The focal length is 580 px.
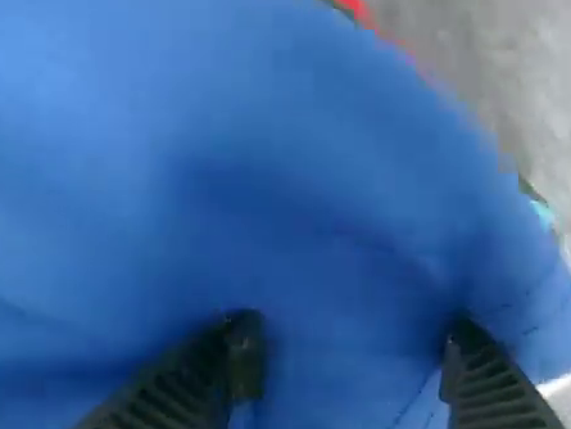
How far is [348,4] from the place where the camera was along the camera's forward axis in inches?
7.16

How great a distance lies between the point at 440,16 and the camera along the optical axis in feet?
0.609

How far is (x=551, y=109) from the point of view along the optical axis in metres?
0.193

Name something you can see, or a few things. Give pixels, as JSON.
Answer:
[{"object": "blue shirt", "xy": [203, 120]}]

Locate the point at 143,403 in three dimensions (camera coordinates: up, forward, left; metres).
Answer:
(-0.032, 0.096, 0.024)

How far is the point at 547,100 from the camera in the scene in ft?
0.631

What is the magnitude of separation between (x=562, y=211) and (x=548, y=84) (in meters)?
0.043

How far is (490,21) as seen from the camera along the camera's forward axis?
0.614ft

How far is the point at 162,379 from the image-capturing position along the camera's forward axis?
10.3 cm

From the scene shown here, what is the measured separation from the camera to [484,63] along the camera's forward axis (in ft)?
0.620

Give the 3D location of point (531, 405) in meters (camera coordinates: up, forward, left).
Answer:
(-0.032, 0.096, -0.042)

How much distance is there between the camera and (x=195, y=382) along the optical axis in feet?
0.344

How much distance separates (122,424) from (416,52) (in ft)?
0.474

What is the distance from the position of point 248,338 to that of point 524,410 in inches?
2.16
